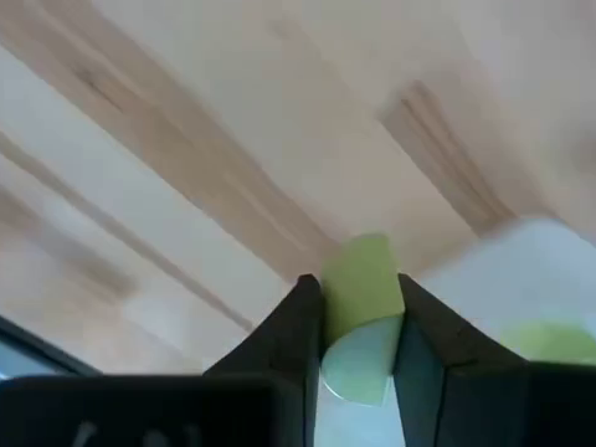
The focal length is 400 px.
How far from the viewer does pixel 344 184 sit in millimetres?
186

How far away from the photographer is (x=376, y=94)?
0.539 ft

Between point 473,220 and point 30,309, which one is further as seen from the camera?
point 30,309

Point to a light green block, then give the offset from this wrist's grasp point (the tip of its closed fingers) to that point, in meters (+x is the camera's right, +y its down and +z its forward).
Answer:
(359, 283), offset (0.001, -0.006, -0.017)

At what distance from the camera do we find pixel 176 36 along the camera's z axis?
154 millimetres

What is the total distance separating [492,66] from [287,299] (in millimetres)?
132

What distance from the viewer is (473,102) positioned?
166mm

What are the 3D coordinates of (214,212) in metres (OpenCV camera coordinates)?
(-0.040, -0.005, 0.195)

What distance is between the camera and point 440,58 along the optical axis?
157 mm

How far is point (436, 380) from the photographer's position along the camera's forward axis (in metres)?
0.07

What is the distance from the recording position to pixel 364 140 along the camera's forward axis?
0.574ft

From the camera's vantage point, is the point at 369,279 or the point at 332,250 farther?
the point at 332,250

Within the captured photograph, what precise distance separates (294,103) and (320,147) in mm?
22

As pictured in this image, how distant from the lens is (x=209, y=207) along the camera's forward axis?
193mm

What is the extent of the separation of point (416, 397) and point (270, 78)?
0.427 feet

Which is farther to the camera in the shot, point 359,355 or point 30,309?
point 30,309

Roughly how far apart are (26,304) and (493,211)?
0.836 ft

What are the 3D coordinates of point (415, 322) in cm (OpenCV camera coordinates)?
(2.3, 1.9, 7.7)
